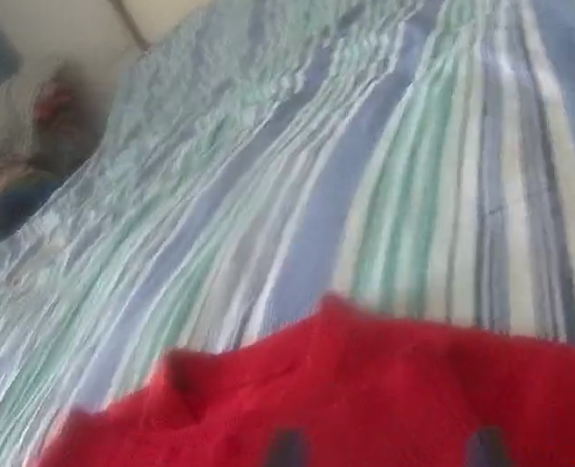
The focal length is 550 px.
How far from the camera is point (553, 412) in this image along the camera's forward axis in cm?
16.5

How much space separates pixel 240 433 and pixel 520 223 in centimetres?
17.8

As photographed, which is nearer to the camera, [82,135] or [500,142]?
[500,142]

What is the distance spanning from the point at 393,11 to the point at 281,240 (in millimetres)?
686

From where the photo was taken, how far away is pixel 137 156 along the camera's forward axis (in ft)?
3.733

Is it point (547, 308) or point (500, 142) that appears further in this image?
point (500, 142)

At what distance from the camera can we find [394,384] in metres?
0.221

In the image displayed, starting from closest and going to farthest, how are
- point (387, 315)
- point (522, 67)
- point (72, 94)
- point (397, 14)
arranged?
point (387, 315)
point (522, 67)
point (397, 14)
point (72, 94)

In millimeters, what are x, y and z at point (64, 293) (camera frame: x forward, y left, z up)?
(690, 299, -71)

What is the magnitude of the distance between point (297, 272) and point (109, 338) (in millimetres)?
221

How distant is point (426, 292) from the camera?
0.864ft

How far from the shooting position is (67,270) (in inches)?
30.07

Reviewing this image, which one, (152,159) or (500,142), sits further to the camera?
(152,159)

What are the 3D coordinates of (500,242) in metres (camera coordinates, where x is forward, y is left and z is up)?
(0.260, -0.105, -0.003)

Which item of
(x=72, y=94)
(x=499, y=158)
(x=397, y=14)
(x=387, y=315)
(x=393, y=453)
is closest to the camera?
(x=393, y=453)

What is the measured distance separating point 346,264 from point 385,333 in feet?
0.282

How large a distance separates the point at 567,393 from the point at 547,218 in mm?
113

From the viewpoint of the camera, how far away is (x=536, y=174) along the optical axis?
0.287 meters

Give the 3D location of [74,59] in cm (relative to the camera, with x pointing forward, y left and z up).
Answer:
(214.4, 91.6, 74.5)

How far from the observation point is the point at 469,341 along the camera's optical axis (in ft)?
0.700

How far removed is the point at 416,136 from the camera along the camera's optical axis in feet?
1.367

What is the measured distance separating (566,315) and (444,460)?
7.8cm

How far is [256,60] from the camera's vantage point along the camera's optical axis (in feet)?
3.907
